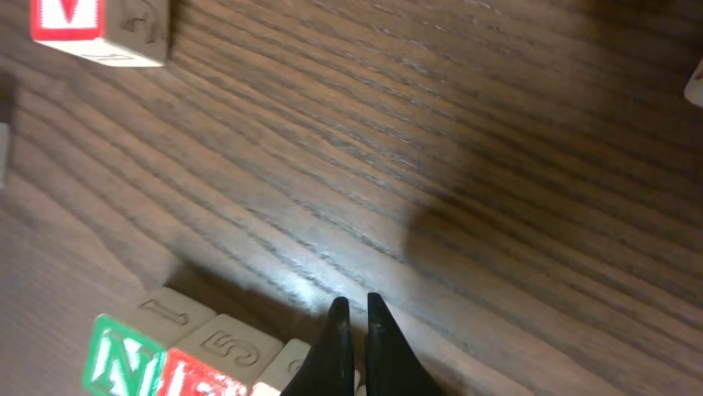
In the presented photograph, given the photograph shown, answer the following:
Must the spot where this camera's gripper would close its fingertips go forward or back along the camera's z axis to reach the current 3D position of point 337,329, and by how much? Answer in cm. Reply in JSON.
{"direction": "back", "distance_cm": 2.0}

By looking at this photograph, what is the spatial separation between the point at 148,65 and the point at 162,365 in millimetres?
114

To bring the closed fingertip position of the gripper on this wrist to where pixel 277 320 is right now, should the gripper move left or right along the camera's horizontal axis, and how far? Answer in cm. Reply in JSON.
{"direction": "left", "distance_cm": 2.8}

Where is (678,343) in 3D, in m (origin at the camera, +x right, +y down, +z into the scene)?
(0.102, 0.045, 0.109)

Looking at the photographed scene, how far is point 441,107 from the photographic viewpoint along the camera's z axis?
12.1 cm

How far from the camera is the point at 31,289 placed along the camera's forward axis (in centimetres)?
16.9

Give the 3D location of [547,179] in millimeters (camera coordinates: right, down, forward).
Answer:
(65, -5, 115)

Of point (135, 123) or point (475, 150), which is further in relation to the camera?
point (135, 123)

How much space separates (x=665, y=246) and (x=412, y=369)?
0.100m

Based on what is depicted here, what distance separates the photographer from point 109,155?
154 mm

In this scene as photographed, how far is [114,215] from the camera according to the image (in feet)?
0.509

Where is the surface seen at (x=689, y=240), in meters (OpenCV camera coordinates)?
(0.103, 0.013, 0.107)

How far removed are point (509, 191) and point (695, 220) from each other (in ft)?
0.174

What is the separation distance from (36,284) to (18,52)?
0.354 feet

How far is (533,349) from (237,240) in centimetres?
11.4

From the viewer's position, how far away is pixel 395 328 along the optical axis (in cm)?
7.5

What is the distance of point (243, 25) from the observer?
0.136 metres

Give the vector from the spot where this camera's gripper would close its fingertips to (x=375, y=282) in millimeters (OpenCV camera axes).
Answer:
(10, -4, 35)

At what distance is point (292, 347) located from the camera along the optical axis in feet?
0.443

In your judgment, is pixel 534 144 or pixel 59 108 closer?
pixel 534 144

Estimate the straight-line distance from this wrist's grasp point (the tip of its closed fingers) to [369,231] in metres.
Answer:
0.042

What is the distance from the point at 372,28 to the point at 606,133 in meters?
0.083

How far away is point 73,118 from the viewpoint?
0.157 meters

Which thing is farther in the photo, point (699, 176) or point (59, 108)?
point (59, 108)

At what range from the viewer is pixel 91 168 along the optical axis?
15.7 cm
